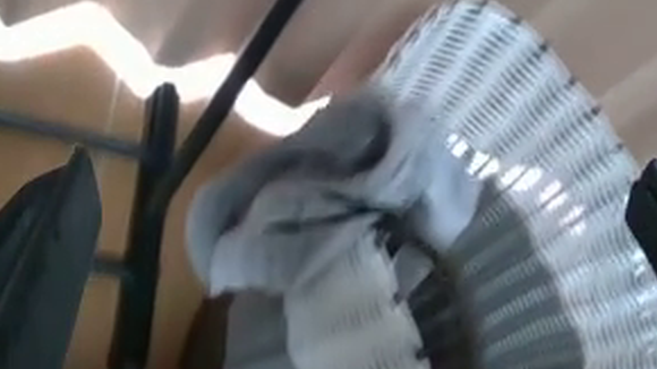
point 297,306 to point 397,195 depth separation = 3.7 inches
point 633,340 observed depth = 26.1 inches
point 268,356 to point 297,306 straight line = 3.6 inches
